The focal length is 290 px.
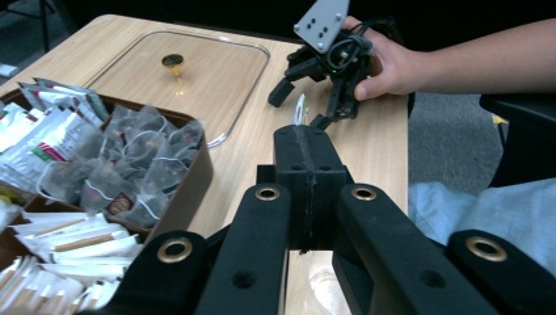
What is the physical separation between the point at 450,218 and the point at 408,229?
0.348 m

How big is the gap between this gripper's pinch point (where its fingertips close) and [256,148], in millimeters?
253

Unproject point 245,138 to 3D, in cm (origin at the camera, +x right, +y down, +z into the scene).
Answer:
(-4.2, -2.5, 37.2)

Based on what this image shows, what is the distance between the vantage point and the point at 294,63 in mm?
384

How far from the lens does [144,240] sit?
0.242m

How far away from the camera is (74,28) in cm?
68.9

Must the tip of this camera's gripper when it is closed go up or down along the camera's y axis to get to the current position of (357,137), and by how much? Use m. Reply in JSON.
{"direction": "up", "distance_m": 0.029}

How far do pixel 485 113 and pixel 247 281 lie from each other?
1.544 meters

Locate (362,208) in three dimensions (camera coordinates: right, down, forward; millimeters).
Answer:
(22, 13, 73)

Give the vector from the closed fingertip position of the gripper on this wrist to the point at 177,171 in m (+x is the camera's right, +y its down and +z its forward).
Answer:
(-0.102, 0.010, 0.151)

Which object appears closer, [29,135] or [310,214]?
[310,214]

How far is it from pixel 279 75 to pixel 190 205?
0.260 meters

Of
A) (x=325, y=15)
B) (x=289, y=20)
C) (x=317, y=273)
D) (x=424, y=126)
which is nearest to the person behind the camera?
(x=317, y=273)

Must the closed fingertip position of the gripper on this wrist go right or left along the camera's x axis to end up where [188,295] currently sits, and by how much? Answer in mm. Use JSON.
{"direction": "left", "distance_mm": 26}

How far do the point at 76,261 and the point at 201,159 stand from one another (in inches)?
5.14

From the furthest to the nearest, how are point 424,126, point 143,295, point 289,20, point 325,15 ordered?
1. point 424,126
2. point 289,20
3. point 325,15
4. point 143,295

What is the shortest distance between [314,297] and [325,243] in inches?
7.54

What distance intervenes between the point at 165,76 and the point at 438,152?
3.496 ft

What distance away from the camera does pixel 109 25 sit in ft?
1.769

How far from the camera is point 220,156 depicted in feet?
1.157

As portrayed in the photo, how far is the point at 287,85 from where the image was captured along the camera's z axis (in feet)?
1.267

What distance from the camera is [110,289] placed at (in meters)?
0.210

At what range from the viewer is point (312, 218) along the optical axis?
0.091 meters

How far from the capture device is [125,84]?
433 millimetres

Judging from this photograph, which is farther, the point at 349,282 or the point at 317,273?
the point at 317,273

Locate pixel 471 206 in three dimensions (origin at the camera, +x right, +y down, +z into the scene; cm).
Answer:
(23.6, 6.0, 34.5)

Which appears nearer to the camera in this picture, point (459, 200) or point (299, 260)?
point (299, 260)
